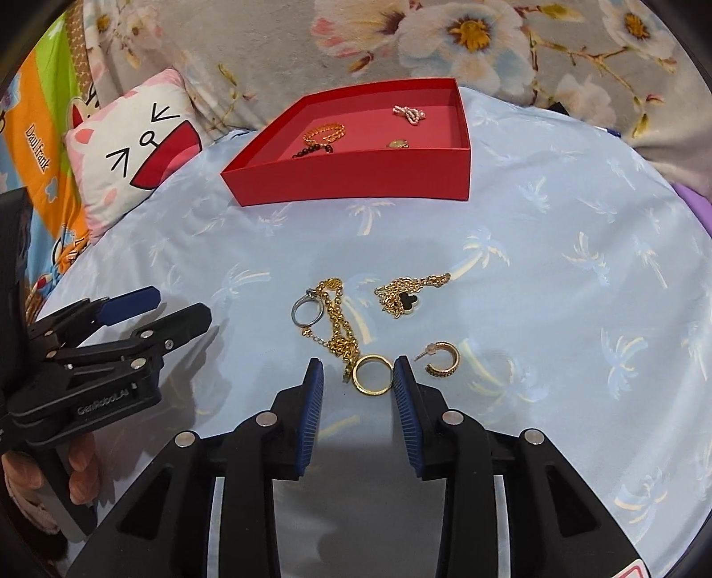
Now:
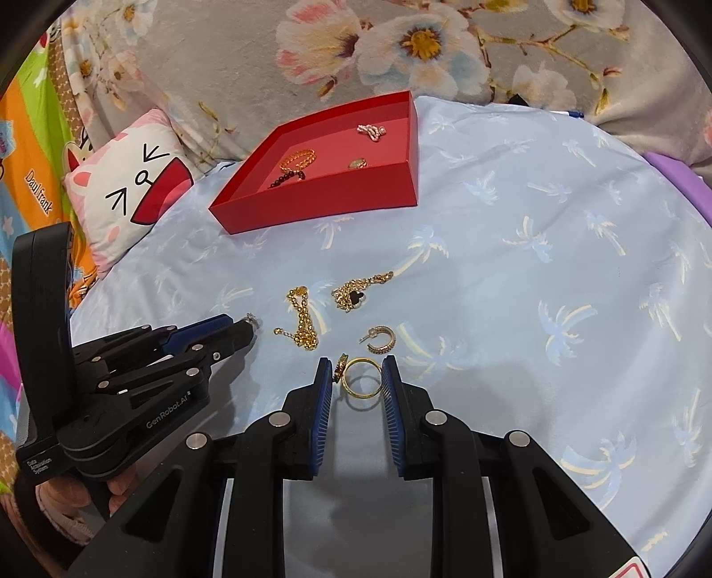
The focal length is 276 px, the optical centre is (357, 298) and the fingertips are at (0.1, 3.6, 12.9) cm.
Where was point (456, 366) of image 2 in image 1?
[527, 397]
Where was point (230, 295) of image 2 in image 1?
[240, 278]
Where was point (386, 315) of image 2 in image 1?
[447, 328]
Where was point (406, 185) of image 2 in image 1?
[461, 175]
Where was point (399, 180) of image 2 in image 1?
[451, 168]
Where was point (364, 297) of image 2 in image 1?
[418, 302]
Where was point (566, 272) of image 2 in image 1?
[622, 299]
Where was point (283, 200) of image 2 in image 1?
[308, 173]
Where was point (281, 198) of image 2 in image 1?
[306, 171]
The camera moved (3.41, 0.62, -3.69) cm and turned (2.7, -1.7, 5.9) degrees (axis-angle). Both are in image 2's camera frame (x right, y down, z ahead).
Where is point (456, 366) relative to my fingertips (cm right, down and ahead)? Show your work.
Same point in image 1: (527, 397)
Lens distortion: too large to triangulate
Depth ≈ 13.8 cm
Right of the camera ≈ 5.3 cm
Down from the camera ≈ 3.6 cm
Offset = (right, down, depth) - fingertips = (5.3, 3.6, 13.8) - (0.1, 3.6, 12.9) = (5.2, 0.0, 0.9) cm
Would the fingertips close on that exact spot? no
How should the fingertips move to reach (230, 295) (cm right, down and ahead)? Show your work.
Same point in image 1: (240, 278)
Lens distortion: too large to triangulate
Depth ≈ 23.6 cm
Right of the camera ≈ -11.7 cm
Down from the camera ≈ -0.4 cm
Offset = (right, down, depth) - fingertips = (-11.7, -0.4, 23.6) - (0.1, 3.6, 12.9) = (-11.8, -4.0, 10.7) cm
Would the fingertips close on that exact spot? no
